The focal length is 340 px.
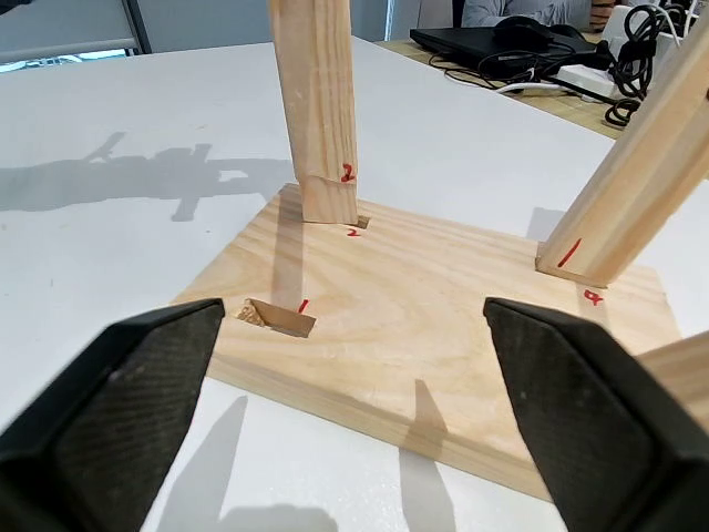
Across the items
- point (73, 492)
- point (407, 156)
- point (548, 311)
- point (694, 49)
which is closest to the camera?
point (73, 492)

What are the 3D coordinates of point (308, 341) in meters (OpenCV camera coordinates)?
(-0.020, 0.025, 0.148)

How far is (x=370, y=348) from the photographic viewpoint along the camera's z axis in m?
0.147

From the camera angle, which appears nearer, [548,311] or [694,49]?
[548,311]

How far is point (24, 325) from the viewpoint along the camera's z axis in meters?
0.174

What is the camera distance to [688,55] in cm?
12.6

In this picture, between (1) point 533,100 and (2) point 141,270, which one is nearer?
(2) point 141,270

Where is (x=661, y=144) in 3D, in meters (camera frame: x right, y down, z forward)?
(0.134, -0.062, 0.145)

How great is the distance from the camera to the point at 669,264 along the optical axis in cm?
23.1

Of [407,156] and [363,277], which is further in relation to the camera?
[407,156]

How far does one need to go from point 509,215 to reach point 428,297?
0.453 feet

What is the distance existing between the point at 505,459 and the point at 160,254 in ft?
0.715

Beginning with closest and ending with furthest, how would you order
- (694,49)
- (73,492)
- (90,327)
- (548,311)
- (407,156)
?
(73,492)
(548,311)
(694,49)
(90,327)
(407,156)

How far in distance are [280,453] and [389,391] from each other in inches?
1.97

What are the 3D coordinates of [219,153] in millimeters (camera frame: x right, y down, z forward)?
(-125, -123, 313)

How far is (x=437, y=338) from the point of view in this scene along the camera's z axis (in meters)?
0.152

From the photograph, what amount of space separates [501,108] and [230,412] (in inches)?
18.25

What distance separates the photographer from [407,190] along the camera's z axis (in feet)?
0.924

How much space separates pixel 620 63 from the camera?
49.2cm

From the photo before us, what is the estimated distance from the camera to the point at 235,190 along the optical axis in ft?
0.889

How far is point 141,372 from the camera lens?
63mm

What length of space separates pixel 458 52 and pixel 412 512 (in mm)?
698

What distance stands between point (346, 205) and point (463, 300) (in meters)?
0.089
